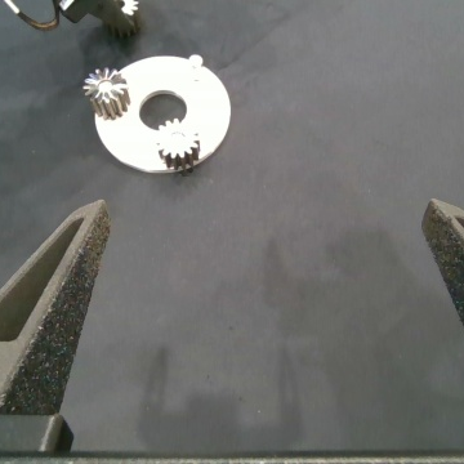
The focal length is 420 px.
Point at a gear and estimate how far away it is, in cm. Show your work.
Location: (106, 84)
Opposite edges: (95, 71), (121, 114)
Size in the image = sqrt((121 - 95)^2 + (114 - 71)^2) = 50 px
Real size: about 4.8 cm
Depth = focal length * real size / size in the image = 420 * 4.8 / 50 = 40.3 cm
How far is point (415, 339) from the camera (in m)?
0.36
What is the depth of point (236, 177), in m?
0.41
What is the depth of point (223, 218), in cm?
39.7
